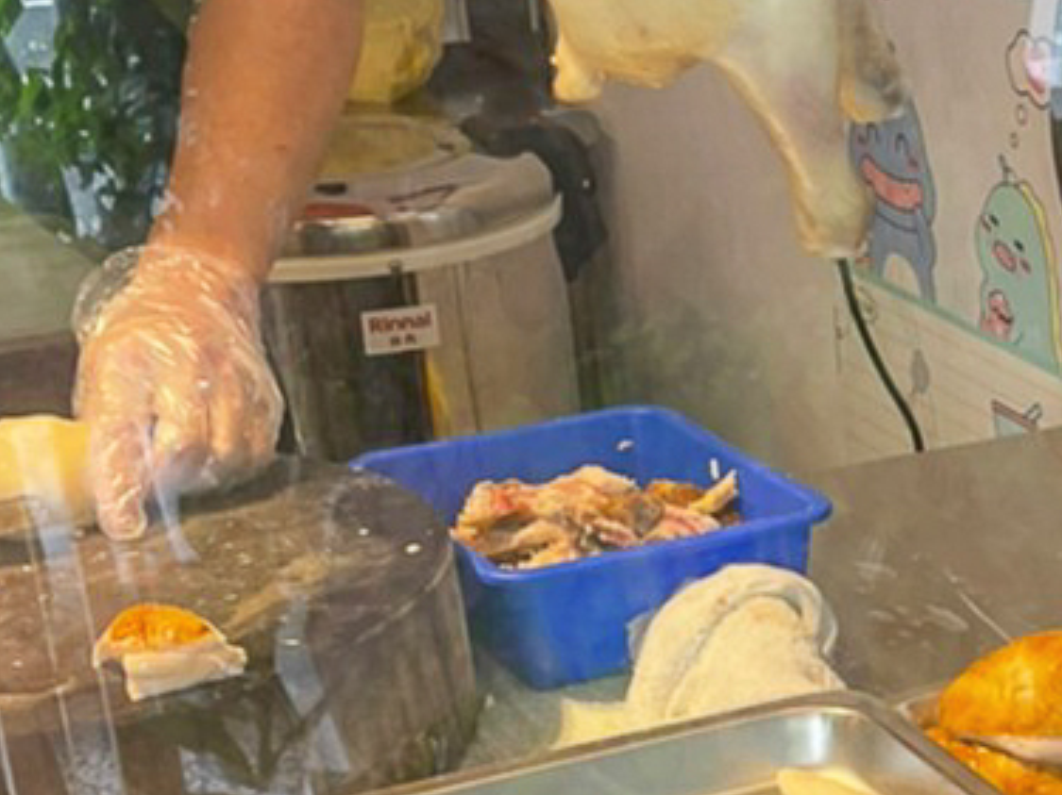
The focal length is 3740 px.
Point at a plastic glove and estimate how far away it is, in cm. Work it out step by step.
Pixel: (171, 380)
Opposite edges: (131, 538), (179, 247)
Size in the image = √((179 − 131)² + (538 − 247)²) = 295 px
True size ≈ 14.2 cm
Depth = focal length × true size ÷ size in the image = 3740 × 14.2 ÷ 295 = 180.0 cm
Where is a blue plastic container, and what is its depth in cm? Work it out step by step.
Pixel: (618, 578)
Opposite edges: (454, 544), (828, 510)
Size in the image = √((828 − 454)² + (544 − 510)²) = 376 px
True size ≈ 20.4 cm
Depth = focal length × true size ÷ size in the image = 3740 × 20.4 ÷ 376 = 202.9 cm
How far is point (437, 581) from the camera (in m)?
1.95
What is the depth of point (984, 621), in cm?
227.3
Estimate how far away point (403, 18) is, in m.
1.84
